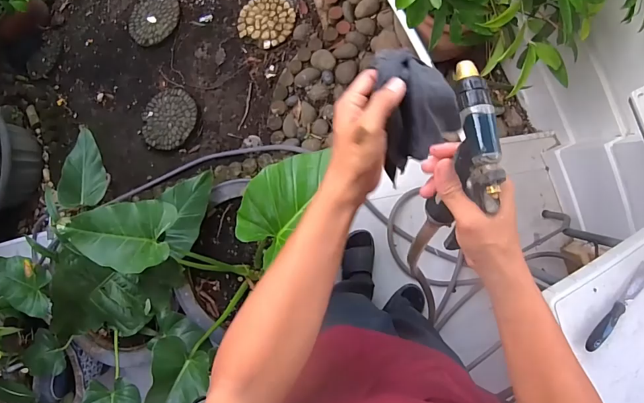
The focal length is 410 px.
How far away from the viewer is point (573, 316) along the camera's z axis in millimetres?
569

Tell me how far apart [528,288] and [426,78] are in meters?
0.220

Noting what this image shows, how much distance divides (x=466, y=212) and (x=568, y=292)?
0.411m

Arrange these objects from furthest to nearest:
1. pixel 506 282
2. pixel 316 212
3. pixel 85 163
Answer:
pixel 85 163, pixel 316 212, pixel 506 282

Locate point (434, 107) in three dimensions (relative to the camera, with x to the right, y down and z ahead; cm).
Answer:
(11.1, -9.5, 39.0)

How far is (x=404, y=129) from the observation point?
40.4cm

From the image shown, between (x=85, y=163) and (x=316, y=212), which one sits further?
(x=85, y=163)

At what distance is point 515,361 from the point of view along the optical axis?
0.327m

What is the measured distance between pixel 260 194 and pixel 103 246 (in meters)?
0.348

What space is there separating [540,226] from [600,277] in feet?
2.311

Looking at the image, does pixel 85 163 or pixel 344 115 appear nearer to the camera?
pixel 344 115

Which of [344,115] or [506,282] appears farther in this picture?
[344,115]

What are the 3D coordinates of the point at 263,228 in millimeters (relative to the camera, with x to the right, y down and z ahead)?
(-94, 43, 649)

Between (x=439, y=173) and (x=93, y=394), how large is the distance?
3.219 feet

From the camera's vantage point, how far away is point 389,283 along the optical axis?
1274 millimetres

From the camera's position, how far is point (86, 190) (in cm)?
94.8

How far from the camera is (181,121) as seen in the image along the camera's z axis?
1.565m

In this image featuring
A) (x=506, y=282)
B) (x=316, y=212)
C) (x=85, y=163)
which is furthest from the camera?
(x=85, y=163)

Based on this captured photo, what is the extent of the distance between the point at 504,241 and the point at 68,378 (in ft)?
4.395

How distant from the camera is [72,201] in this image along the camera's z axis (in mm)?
911

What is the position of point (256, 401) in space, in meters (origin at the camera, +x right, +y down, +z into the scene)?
(-0.064, 0.182, 0.340)

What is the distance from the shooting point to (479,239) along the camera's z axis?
32.3cm

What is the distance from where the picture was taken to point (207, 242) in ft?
3.329
